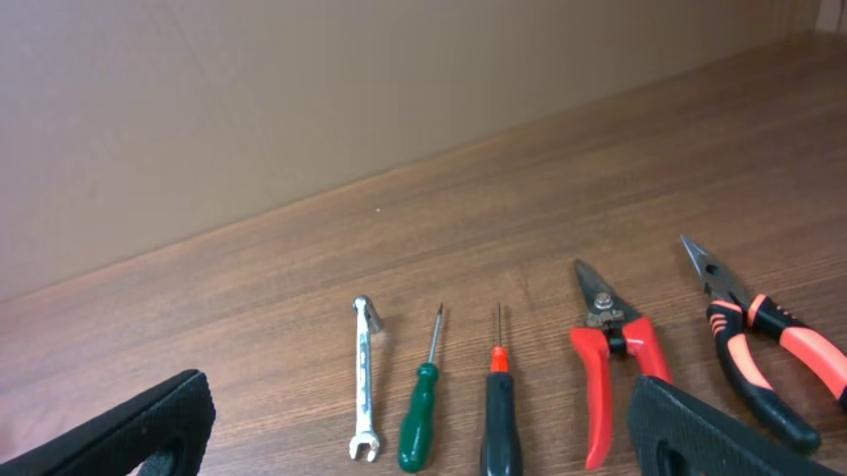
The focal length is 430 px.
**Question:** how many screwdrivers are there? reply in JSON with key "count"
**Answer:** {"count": 2}

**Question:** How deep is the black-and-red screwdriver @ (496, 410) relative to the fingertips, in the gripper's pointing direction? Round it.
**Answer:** Around 0.12 metres

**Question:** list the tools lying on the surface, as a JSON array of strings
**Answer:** ["silver wrench", "green-handled screwdriver", "black-and-red screwdriver", "red-handled cutters", "pliers with black-and-orange handles"]

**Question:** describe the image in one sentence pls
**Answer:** A row of hand tools is laid out on a brown wood-look surface next to a plain wall, with the gripper's dark fingers at the bottom corners.

